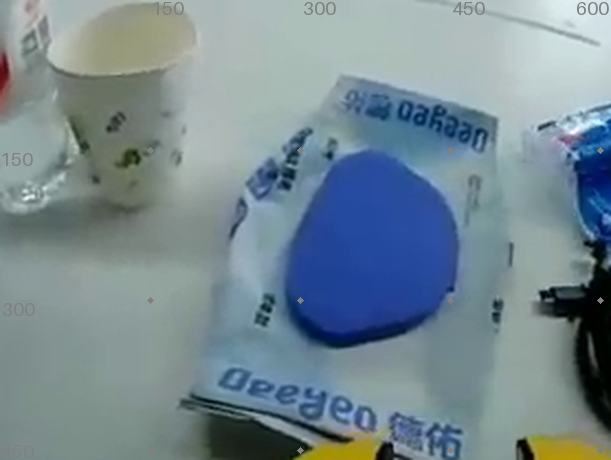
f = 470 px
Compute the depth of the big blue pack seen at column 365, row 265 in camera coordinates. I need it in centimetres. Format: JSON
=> {"value_cm": 20.3}
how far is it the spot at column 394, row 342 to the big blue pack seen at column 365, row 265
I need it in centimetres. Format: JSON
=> {"value_cm": 3.6}
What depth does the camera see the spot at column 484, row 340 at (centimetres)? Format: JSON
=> {"value_cm": 18.0}
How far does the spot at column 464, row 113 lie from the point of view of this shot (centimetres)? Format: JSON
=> {"value_cm": 25.6}
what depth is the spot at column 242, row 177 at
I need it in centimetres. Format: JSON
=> {"value_cm": 24.7}
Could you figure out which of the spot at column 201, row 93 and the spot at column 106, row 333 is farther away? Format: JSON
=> {"value": "spot at column 201, row 93"}
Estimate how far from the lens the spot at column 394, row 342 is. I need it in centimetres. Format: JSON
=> {"value_cm": 18.7}
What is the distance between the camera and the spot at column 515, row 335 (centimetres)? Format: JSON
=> {"value_cm": 19.5}
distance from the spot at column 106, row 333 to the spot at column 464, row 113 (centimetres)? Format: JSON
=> {"value_cm": 22.3}
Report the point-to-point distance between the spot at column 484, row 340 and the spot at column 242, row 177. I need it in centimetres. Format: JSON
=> {"value_cm": 14.7}
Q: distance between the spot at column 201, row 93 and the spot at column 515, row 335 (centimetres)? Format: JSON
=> {"value_cm": 23.7}
